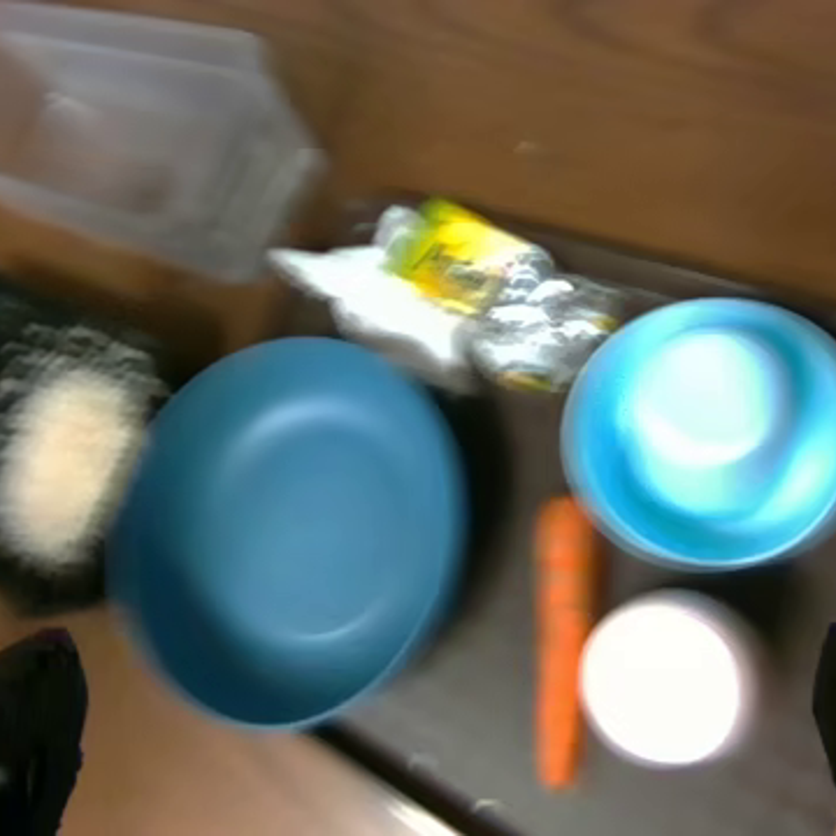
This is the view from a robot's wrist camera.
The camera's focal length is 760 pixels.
Question: How far ahead of the fingertips is the carrot at pixel (565, 532), measured along the gripper's pointing direction, in millimetres? Answer in JSON.
Answer: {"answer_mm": 228}

Question: Which sits nearest the claw tips: the blue bowl at pixel (286, 537) or the light-blue cup at pixel (721, 419)? Answer in JSON.
Answer: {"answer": "light-blue cup"}

Question: Tell me whether the jaws would still fall short of the shallow black tray at pixel (435, 734) once pushed 270 millimeters along their axis. Answer in JSON.
Answer: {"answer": false}

Question: The carrot at pixel (565, 532) - right of the hand or not? Answer in JSON.
Answer: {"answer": true}

Question: Seen from my wrist camera, is the shallow black tray at pixel (435, 734) above or below my line, and how far, in millimetres? Answer in JSON. Positive means up.
Answer: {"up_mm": -230}

